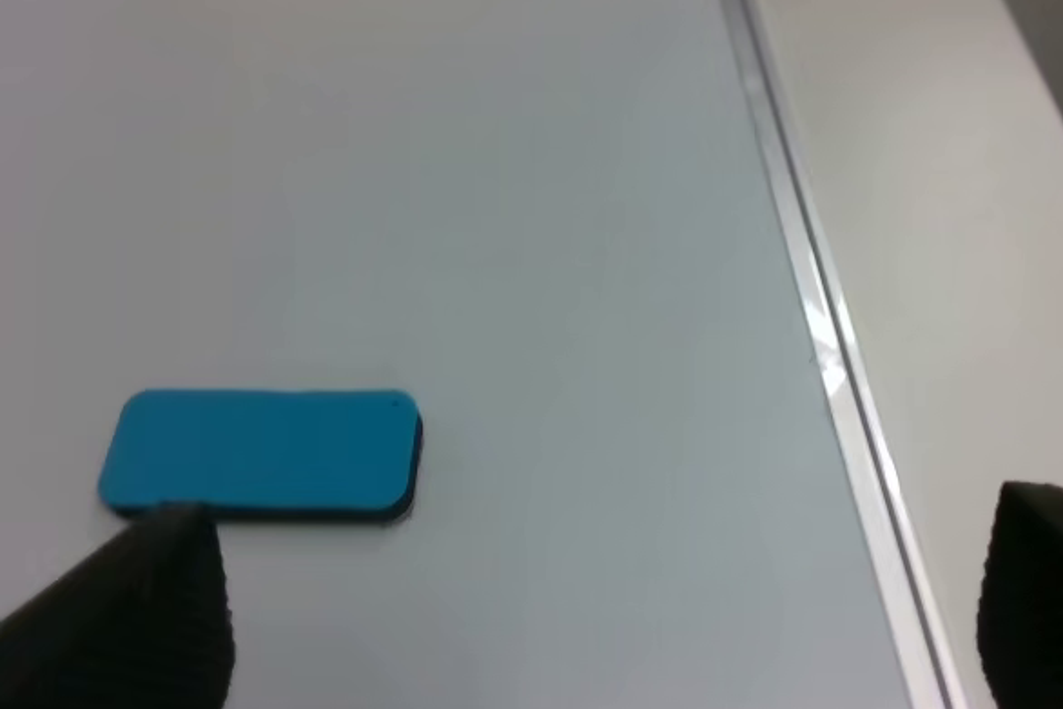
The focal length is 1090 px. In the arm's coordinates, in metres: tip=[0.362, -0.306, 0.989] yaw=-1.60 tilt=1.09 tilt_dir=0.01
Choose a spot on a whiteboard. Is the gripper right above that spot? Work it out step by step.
Whiteboard: pixel (432, 155)
Spot straight below the gripper: below the image
Gap right in the image ≈ -0.082 m
Gap up in the image ≈ 0.315 m
Image right, in the arm's axes = (cos(yaw), sin(yaw)) = (cos(-1.60), sin(-1.60)) = (-0.029, -1.000)
Image up, in the arm's axes = (-sin(yaw), cos(yaw)) = (1.000, -0.029)
Move = gap right × image right + gap up × image up = -0.082 × (-0.029, -1.000) + 0.315 × (1.000, -0.029) = (0.317, 0.073) m
New position = tip + move = (0.362, -0.306) + (0.317, 0.073) = (0.679, -0.233) m
Distance to move = √(0.317² + 0.073²) = 0.325 m
Lined up (within 0.02 m)? 0.325 ≥ 0.02, so no
